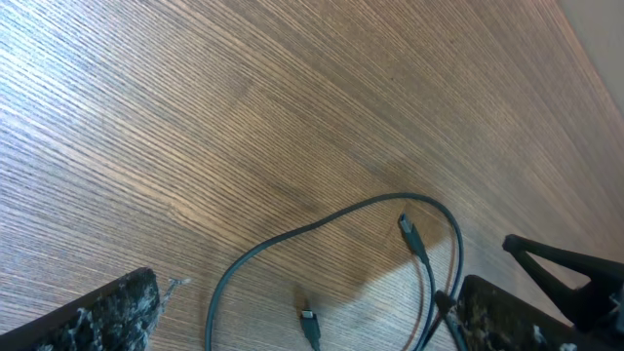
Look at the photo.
How far is the small plug at (310, 327) beyond where the jaws currently end, along the gripper axis?
Answer:
3.8 inches
Tell me whether the hand should shift up or down, as the wrist camera sees it, to point at the small plug at (310, 327).
Answer:
down
